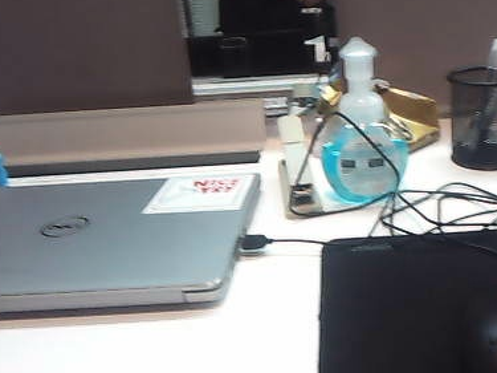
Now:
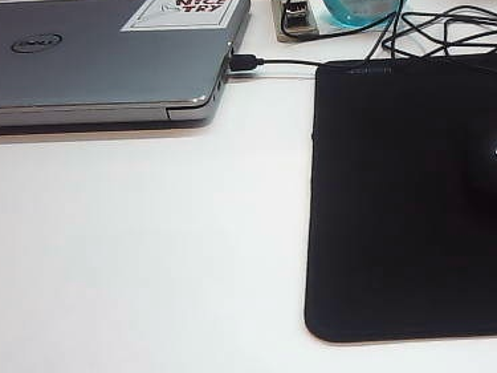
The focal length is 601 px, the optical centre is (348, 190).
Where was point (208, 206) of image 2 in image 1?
out of view
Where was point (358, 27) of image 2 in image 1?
[359, 203]
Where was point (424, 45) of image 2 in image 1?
[421, 224]
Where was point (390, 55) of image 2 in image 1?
[389, 232]
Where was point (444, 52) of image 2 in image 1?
[439, 230]
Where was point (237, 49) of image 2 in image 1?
[249, 228]
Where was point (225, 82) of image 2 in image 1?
[237, 261]
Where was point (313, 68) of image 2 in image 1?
[319, 246]
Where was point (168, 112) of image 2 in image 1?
[185, 295]
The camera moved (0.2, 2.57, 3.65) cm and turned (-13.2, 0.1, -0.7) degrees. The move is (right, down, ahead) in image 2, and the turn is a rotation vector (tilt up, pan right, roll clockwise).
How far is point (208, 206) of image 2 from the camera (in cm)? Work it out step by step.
Same point in image 1: out of view, so can't triangulate
Estimated depth ~ 34.6 cm
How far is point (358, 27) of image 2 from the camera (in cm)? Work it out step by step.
Same point in image 1: (359, 203)
Lens distortion: small
Without the rotation = (359, 203) rotated by (13.2, -0.1, 0.7) degrees = (359, 63)
Parallax in y = 63 - 27 = 36 px
Pixels from centre = 63 - 190 = -127 px
Depth = (focal length * move down - pixels from centre * move ahead) / parallax = (601 * 2.57 - (-127) * 3.65) / 36 = (1544.57 - (-463.55)) / 36 = 2008.12 / 36 = 55.8 cm
